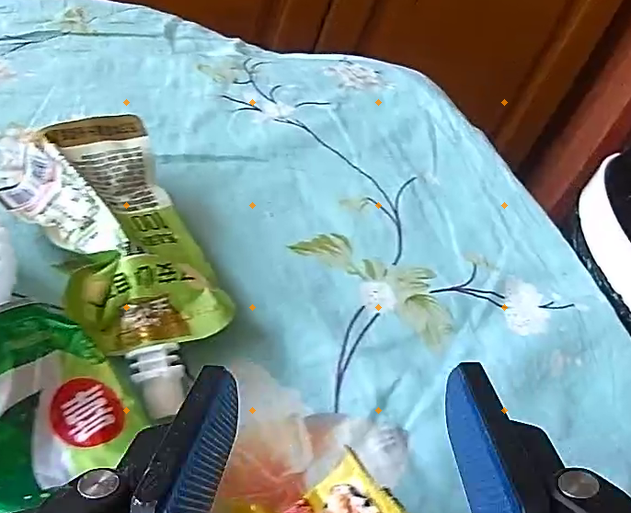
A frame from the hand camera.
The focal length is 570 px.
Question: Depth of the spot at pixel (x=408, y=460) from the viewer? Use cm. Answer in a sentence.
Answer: The image puts the spot at pixel (x=408, y=460) at a depth of 22.0 cm.

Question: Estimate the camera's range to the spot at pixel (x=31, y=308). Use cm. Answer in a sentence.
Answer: From the viewpoint of this photo, the spot at pixel (x=31, y=308) is 16.8 cm away.

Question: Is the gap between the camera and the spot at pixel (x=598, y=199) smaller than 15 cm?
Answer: no

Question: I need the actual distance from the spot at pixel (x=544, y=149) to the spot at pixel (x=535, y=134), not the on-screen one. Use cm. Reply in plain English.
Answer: Straight-line distance, the spot at pixel (x=544, y=149) to the spot at pixel (x=535, y=134): 8.9 cm.

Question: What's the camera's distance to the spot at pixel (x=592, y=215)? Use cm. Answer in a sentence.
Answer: Relative to the camera, the spot at pixel (x=592, y=215) sits at a depth of 35.9 cm.

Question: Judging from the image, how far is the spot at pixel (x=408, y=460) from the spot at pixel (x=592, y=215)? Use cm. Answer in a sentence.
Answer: A straight line from the spot at pixel (x=408, y=460) to the spot at pixel (x=592, y=215) would be 23.5 cm long.

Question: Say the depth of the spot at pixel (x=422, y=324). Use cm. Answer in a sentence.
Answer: The distance between the lens and the spot at pixel (x=422, y=324) is 27.2 cm.

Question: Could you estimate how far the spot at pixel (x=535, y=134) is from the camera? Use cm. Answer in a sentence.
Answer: By my estimate, the spot at pixel (x=535, y=134) is 98.8 cm from the camera.

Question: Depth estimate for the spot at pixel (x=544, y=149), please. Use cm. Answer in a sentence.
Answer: The spot at pixel (x=544, y=149) lies at roughly 106.1 cm from the camera.

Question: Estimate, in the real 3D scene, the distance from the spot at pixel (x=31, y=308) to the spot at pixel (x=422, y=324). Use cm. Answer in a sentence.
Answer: The spot at pixel (x=422, y=324) lies at a distance from the spot at pixel (x=31, y=308) of about 17.8 cm.

